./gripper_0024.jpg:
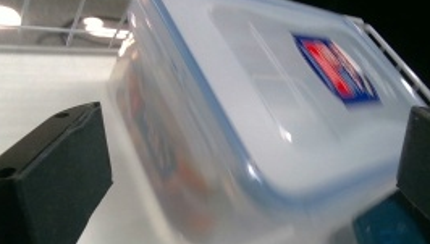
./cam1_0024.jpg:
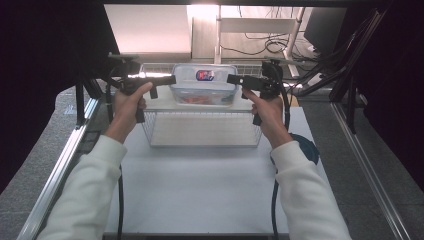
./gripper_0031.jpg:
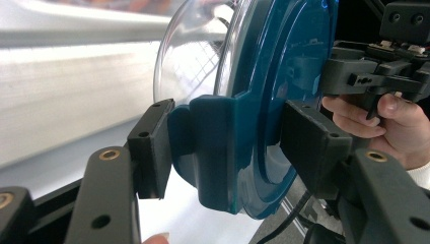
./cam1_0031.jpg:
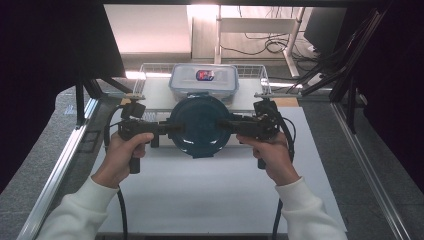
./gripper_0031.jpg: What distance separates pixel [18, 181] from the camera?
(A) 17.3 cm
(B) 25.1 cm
B

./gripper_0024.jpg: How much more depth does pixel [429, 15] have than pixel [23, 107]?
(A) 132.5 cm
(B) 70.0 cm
B

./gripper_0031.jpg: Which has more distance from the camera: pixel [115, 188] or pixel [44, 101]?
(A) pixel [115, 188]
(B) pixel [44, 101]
B

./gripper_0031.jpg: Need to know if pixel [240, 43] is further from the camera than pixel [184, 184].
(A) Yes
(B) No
B

